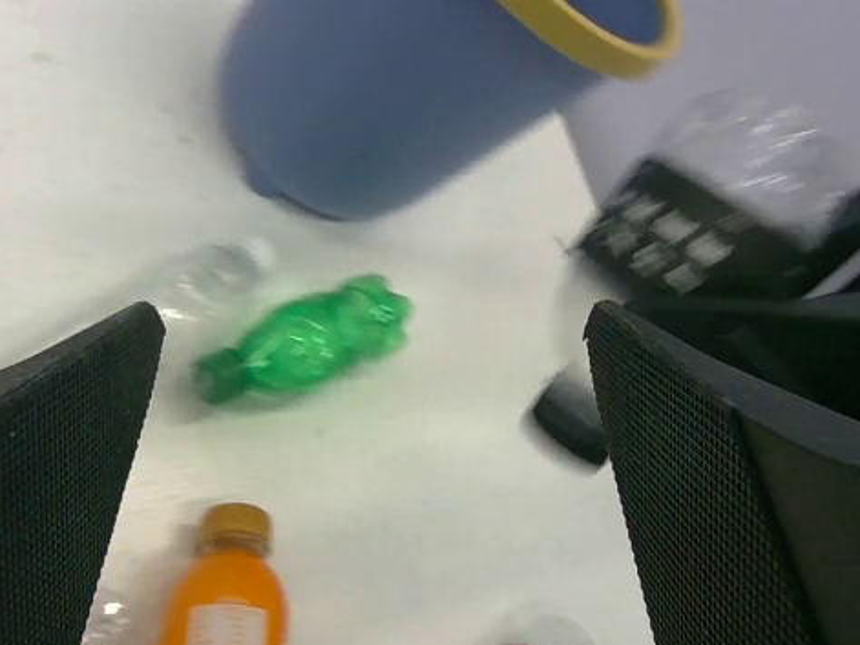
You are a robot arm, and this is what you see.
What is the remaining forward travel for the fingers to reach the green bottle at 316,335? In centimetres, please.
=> About 17.8 centimetres.
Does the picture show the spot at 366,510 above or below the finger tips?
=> The spot at 366,510 appears below the finger tips in the picture.
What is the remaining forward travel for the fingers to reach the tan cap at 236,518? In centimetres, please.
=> About 6.4 centimetres.
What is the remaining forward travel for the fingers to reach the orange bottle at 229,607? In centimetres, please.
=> About 1.4 centimetres.
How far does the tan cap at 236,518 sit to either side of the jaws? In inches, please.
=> Probably 3.3 inches left.
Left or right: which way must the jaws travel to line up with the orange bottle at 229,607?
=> Left, as far as I can tell.
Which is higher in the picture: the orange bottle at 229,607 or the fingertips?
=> In the picture, the fingertips appear higher than the orange bottle at 229,607.
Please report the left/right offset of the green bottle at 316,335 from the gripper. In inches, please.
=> 1.8 inches left or so.
